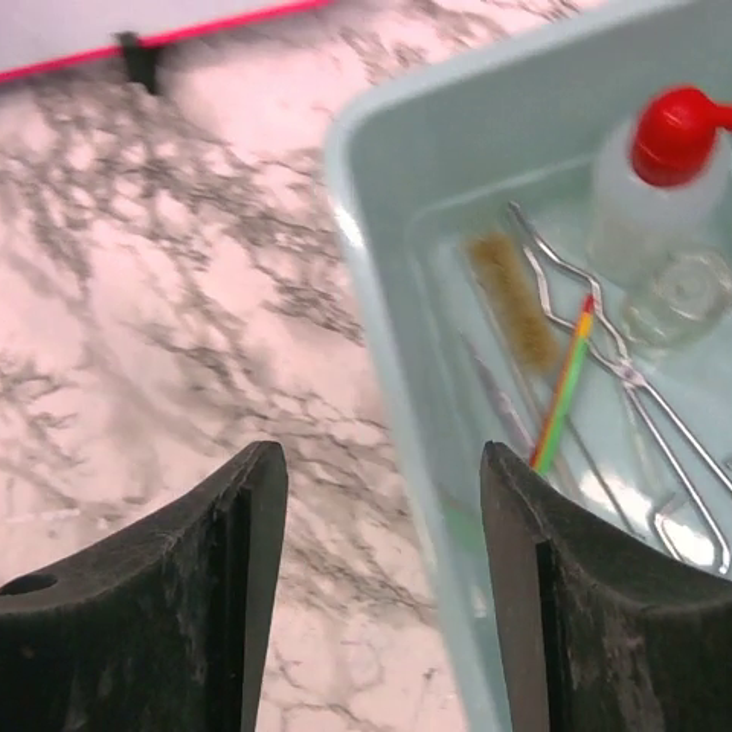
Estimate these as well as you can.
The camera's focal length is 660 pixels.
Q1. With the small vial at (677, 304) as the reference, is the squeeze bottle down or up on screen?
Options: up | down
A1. up

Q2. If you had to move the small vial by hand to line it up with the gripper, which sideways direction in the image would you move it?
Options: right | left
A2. left

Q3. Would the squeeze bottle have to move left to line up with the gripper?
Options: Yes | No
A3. Yes

